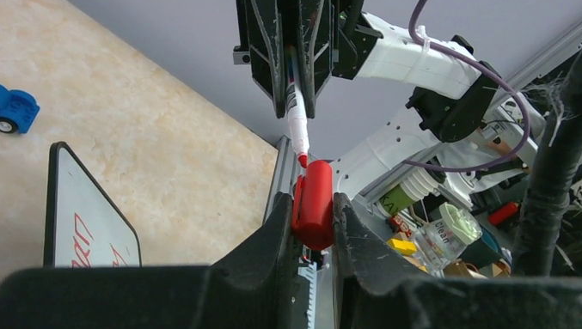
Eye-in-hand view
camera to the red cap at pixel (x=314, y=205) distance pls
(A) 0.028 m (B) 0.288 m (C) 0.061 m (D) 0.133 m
D
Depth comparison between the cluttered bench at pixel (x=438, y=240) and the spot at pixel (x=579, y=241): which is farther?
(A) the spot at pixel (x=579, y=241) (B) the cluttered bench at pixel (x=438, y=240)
A
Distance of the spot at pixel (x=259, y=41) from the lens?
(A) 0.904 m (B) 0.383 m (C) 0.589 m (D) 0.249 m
D
